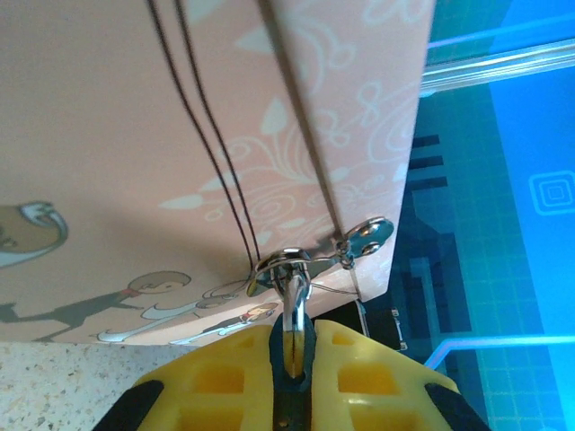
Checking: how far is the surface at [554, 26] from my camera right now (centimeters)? 60.5
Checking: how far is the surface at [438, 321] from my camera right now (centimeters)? 61.6
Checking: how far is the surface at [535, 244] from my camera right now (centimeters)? 60.7
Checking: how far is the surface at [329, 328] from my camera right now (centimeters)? 8.5
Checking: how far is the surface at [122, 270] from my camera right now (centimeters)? 6.6
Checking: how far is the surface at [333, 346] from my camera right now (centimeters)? 7.7
